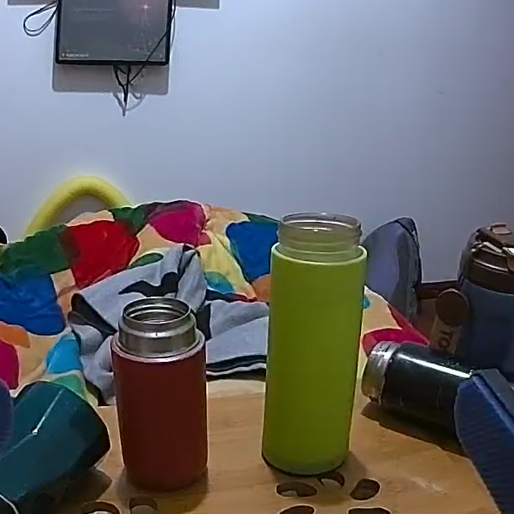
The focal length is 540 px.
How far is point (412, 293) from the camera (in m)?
2.02
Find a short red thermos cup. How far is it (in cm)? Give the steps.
Pixel: (159, 397)
Edge pixels: (114, 396), (206, 392)
Span in pixels = sqrt((206 - 114)^2 + (396 - 392)^2) = 92 px
Real span: about 5.9 cm
Depth = focal length * real span / span in pixels = 540 * 5.9 / 92 = 34.6 cm
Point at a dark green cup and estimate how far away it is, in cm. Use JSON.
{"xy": [44, 457], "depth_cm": 29.0}
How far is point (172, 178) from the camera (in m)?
2.02
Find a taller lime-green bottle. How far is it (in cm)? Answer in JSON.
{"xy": [311, 344], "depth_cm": 33.4}
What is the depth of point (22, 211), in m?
1.91
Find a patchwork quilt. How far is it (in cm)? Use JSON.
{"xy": [25, 302], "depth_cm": 86.2}
